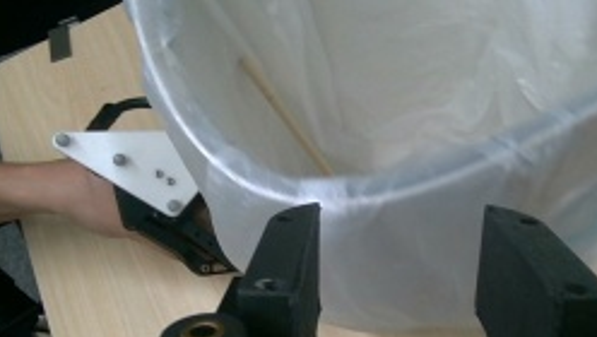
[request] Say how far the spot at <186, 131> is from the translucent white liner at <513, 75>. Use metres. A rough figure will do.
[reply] 0.22 metres.
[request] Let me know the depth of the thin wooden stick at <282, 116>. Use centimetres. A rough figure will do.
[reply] 33 centimetres.
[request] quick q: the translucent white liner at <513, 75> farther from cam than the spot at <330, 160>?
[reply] No.
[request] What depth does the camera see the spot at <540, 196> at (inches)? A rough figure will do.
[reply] 6 inches.
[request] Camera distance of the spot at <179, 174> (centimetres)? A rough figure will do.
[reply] 29 centimetres.
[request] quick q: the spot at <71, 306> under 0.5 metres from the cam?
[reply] Yes.
